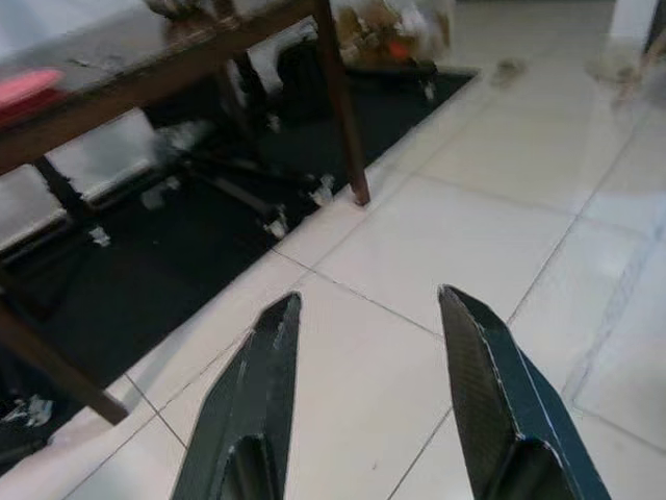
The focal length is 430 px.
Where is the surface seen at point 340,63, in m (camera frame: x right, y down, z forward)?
(0.010, -0.443, 1.014)

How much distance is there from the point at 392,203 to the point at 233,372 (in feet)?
3.940

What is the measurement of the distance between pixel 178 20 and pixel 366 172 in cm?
70.0

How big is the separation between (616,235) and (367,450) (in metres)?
0.772

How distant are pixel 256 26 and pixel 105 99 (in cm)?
34.1

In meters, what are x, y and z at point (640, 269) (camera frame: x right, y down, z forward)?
(0.677, 0.051, 0.930)

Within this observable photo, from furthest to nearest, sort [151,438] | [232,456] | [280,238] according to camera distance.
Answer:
[280,238]
[151,438]
[232,456]

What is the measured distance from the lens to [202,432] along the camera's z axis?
71 millimetres

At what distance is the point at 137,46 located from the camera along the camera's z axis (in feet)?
2.787

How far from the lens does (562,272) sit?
96.4 cm

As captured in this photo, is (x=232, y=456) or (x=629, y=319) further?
(x=629, y=319)

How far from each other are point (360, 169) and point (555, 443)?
115.8cm

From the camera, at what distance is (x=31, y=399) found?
2.978 feet

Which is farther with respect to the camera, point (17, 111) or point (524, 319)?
point (524, 319)

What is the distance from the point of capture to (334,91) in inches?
41.24

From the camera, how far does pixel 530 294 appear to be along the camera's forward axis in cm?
94.1

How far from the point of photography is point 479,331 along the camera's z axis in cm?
8.3

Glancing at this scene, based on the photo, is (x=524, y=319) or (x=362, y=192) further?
(x=362, y=192)

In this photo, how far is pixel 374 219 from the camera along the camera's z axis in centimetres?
122.2

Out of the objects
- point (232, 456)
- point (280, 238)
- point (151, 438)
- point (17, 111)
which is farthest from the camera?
point (280, 238)

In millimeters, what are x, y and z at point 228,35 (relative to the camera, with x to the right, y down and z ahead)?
(-218, -424, 843)

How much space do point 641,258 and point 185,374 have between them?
1.075 meters

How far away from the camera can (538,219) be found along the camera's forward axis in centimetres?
109.3
